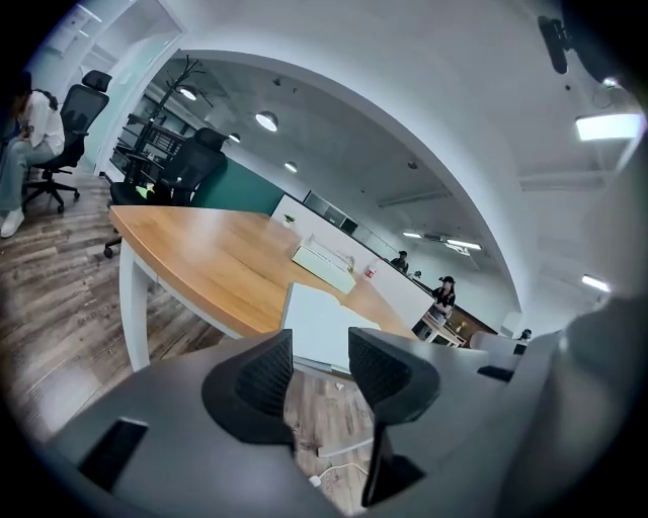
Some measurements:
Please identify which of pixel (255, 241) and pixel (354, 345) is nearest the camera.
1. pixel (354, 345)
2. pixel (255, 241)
1
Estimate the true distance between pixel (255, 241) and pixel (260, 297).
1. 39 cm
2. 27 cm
2
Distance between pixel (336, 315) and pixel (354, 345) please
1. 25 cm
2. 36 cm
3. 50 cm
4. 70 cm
1
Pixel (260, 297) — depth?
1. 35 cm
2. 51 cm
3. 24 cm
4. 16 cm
3
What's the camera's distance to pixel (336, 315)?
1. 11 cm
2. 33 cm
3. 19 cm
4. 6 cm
2
